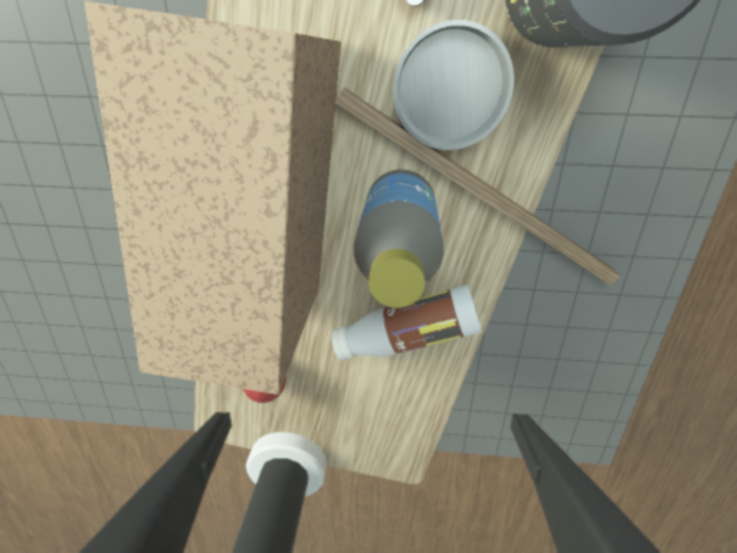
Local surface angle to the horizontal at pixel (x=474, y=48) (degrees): 0 deg
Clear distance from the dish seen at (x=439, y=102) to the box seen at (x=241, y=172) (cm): 4 cm
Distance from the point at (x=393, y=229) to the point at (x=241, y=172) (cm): 9 cm
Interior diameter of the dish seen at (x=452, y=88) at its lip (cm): 8 cm
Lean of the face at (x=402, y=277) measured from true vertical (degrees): 90 deg
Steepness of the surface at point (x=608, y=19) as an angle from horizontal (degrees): 0 deg
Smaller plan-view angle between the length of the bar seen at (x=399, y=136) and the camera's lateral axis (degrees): 32 deg
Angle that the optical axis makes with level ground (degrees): 62 deg
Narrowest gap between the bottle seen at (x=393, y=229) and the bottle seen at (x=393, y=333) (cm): 5 cm
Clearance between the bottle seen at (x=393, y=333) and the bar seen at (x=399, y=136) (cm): 6 cm
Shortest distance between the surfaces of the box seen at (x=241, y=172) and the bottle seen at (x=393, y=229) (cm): 3 cm
